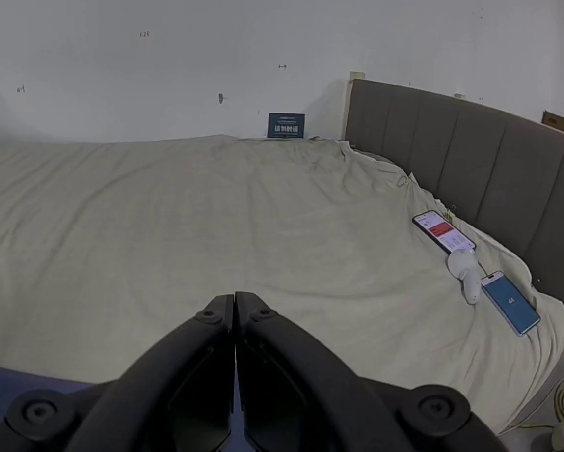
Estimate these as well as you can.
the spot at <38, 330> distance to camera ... 272 mm
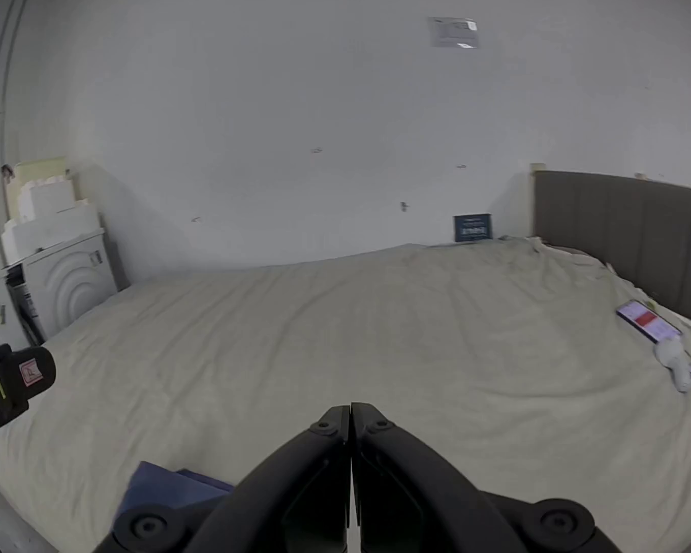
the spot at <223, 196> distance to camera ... 1236 mm
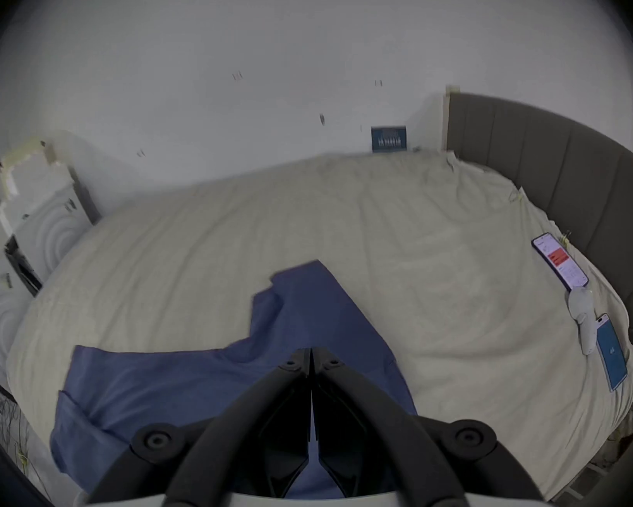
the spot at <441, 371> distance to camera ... 221 mm
